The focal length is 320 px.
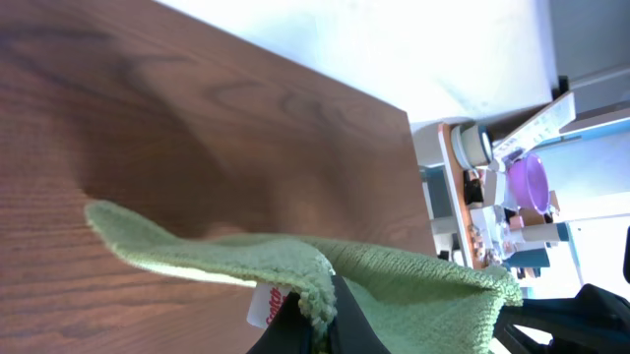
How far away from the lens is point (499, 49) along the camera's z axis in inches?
28.59

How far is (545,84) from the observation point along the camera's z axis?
1.010 metres

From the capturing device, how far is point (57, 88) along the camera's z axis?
28.1cm

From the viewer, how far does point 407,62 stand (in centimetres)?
69.8

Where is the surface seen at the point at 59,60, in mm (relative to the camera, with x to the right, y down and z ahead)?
(-235, -107, 287)

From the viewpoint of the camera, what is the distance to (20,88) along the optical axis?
261mm

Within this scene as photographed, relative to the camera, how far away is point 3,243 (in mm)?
234

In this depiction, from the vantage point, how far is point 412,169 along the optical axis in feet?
2.991

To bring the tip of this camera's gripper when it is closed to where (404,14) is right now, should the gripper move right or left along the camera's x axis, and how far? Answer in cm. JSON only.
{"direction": "right", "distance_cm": 14.8}

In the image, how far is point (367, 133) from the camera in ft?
2.418

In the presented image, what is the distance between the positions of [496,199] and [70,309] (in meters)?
1.284

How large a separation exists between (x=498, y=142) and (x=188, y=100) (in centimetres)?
134.7

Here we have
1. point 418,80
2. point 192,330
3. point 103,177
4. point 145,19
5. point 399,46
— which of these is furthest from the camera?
point 418,80

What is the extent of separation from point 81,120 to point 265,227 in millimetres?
239

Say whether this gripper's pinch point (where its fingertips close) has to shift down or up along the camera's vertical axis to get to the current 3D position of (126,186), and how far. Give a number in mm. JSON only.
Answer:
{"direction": "up", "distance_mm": 25}

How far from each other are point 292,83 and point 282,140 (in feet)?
0.397

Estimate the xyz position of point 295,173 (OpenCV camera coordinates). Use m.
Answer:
(-0.035, -0.007, 0.510)

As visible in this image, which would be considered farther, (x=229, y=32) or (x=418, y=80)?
(x=418, y=80)

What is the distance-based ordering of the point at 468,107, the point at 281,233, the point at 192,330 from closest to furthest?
1. the point at 192,330
2. the point at 281,233
3. the point at 468,107

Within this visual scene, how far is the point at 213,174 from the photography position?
0.390 meters

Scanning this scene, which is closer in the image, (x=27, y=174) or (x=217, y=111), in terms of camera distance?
(x=27, y=174)

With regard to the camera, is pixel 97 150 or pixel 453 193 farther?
pixel 453 193

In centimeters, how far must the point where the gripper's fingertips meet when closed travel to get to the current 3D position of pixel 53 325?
26.7

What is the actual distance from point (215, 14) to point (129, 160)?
0.250 metres

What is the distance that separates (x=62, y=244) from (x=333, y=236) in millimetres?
377

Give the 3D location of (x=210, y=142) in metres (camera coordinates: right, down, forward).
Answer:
(-0.133, -0.044, 0.396)

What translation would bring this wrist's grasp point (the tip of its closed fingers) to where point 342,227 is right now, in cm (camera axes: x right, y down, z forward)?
(4.5, 5.6, 48.2)
